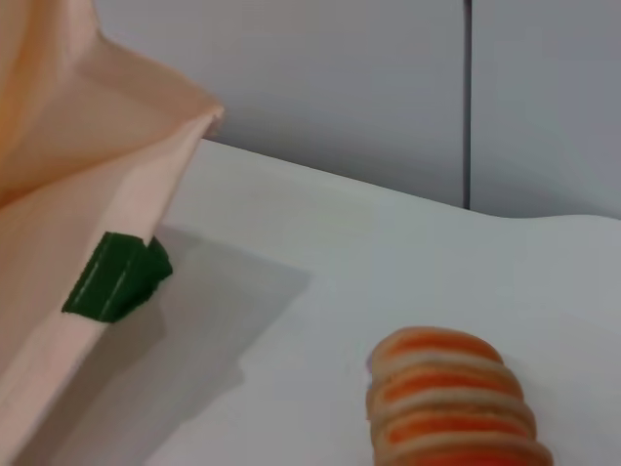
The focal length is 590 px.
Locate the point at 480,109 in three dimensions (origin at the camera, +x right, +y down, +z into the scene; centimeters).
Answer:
(11.1, -8.0, 38.6)

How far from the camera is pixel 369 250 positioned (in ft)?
1.257

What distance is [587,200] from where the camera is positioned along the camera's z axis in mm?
383

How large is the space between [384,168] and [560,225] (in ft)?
0.472

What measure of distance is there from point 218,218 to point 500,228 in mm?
197

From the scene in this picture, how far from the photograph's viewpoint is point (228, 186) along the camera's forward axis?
0.465m

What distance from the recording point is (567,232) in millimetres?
370

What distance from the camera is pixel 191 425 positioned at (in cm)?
30.0

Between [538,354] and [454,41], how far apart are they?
0.192 meters

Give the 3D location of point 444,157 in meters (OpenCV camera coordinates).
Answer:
(0.097, -0.054, 0.426)

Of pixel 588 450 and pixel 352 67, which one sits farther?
pixel 352 67

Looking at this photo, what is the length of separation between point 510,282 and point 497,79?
0.125 meters

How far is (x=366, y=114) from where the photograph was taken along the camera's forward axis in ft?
1.458

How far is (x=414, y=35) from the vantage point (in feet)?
1.246

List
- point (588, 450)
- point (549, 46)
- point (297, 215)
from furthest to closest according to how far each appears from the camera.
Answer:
1. point (297, 215)
2. point (549, 46)
3. point (588, 450)

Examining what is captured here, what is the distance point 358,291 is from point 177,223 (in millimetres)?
154

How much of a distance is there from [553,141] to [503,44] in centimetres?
6.9

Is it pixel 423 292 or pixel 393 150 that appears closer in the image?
pixel 423 292

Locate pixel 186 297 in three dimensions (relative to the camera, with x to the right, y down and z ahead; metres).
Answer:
(-0.077, 0.040, 0.372)

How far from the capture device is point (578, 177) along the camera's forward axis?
37.5cm

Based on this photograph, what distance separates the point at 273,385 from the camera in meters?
0.313

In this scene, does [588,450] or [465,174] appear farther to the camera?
[465,174]

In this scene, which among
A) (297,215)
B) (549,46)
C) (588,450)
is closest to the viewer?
(588,450)
